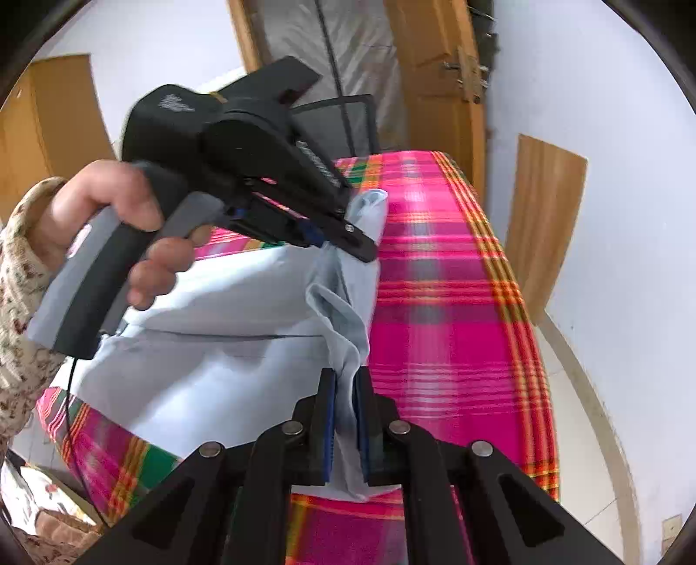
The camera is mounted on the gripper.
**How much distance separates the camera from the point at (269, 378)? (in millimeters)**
174 millimeters

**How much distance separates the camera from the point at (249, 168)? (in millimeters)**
105 millimeters

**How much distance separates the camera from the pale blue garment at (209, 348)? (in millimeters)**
207 millimeters

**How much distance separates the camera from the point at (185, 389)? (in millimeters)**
181 millimeters

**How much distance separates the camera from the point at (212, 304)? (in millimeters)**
240 millimeters

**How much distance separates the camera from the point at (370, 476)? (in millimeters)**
64 millimeters

